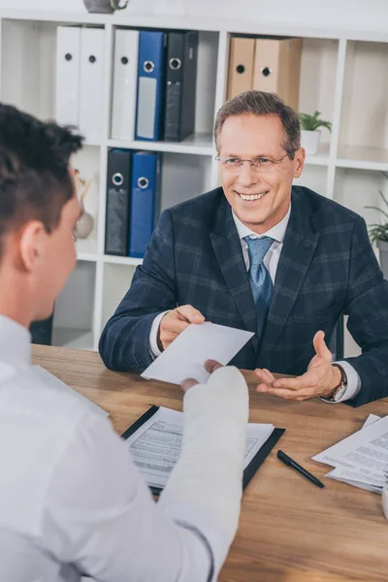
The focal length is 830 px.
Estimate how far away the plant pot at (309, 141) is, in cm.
289.1
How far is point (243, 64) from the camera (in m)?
2.830
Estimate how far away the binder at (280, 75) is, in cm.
280.3
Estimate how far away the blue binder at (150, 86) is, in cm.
289.8
